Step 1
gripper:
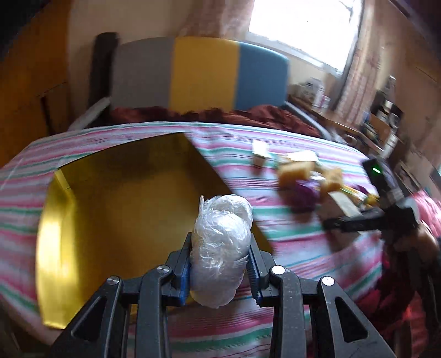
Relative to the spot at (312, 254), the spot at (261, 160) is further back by 122 millimeters.
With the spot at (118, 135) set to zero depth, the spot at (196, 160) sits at -98 millimeters.
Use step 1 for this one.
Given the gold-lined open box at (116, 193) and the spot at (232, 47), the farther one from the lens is the spot at (232, 47).
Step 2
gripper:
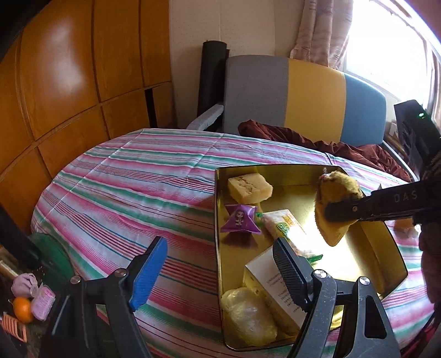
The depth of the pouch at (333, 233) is 154 millimeters.
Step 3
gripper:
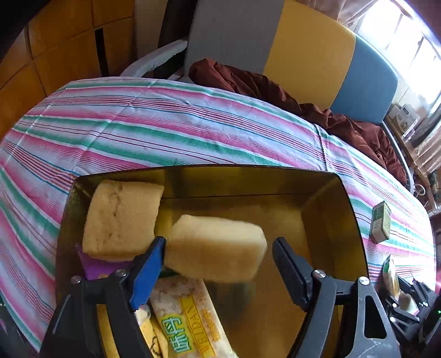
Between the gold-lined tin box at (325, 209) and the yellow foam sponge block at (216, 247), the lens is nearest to the yellow foam sponge block.
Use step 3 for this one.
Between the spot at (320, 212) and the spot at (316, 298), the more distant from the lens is the spot at (320, 212).
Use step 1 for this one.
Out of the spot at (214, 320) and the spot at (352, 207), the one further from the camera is the spot at (352, 207).
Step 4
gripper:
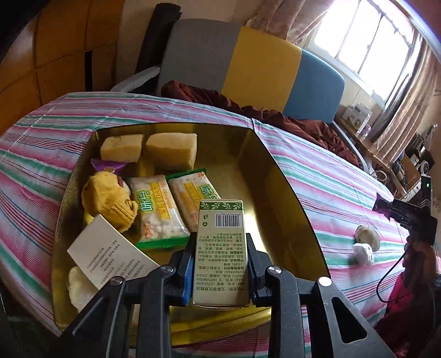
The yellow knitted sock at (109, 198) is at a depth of 137 millimeters.
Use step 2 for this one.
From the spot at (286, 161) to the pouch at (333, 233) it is 286 millimeters.
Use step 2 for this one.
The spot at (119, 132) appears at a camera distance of 782 millimeters.
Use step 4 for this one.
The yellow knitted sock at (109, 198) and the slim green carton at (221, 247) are 117 millimeters apart.
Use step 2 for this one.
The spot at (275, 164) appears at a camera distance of 303 millimeters.
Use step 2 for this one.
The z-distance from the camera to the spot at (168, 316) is 157 millimeters.
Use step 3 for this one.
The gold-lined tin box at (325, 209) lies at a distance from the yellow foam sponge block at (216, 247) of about 148 millimeters.
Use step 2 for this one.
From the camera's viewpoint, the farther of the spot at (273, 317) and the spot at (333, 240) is the spot at (333, 240).
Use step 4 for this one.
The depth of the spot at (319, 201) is 300 millimeters.
